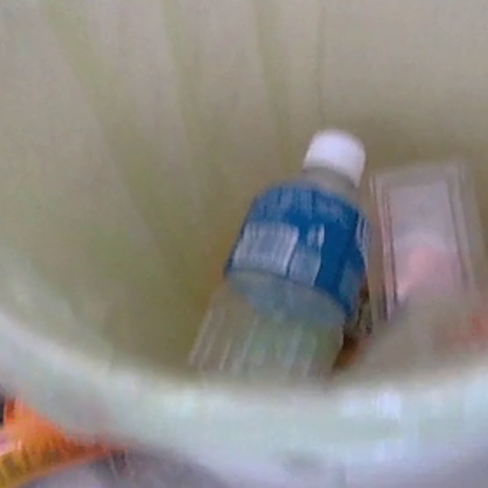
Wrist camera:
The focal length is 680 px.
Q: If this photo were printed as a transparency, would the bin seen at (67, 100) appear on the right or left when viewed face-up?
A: Left
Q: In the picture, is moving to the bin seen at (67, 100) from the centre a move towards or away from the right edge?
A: Away from
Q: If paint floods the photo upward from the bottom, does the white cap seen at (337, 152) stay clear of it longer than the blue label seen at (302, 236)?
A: Yes
